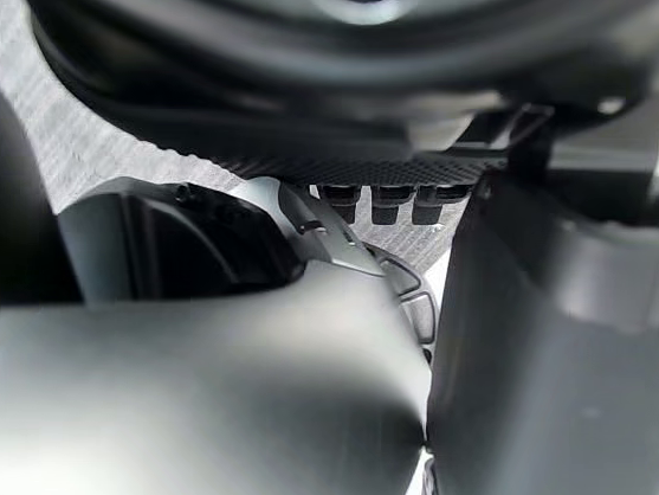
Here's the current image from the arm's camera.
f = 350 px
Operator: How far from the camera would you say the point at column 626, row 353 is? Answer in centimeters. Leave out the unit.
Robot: 4.0
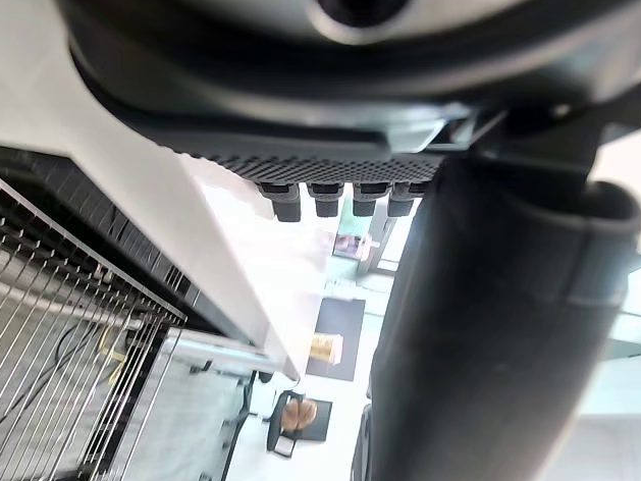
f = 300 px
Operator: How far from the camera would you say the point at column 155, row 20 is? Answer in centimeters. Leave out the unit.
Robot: 4.1
